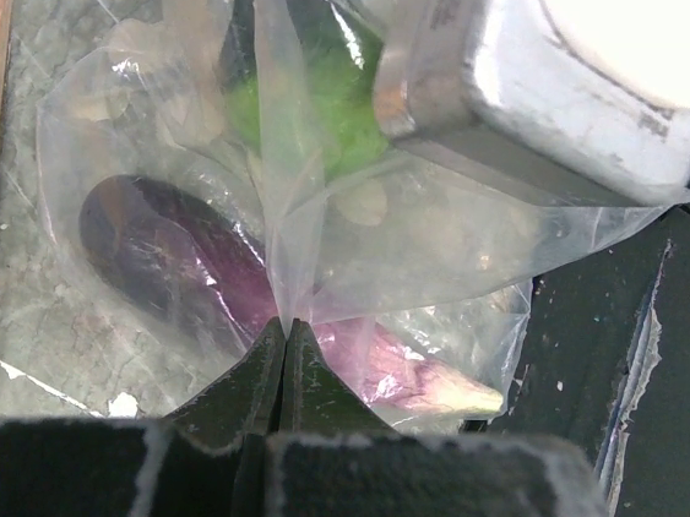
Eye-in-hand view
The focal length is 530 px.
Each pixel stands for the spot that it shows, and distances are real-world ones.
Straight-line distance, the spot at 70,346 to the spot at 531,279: 211 millimetres.
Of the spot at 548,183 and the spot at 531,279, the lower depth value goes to the spot at 548,183.
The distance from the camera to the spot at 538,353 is 258 millimetres.
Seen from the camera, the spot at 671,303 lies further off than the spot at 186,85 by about 62 millimetres.
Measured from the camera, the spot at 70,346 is 191 millimetres away.
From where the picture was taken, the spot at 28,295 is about 190 millimetres away.
